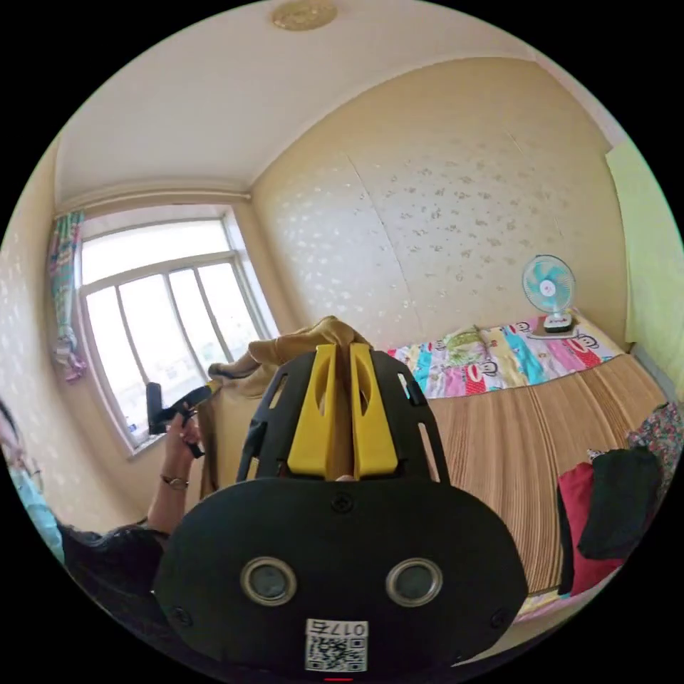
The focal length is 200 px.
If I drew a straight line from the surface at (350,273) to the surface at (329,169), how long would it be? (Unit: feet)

4.1 feet

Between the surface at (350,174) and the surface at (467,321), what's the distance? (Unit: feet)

6.3 feet

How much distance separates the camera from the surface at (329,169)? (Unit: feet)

5.5 feet

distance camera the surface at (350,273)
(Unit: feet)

7.0 feet

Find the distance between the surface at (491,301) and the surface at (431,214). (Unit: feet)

3.2 feet

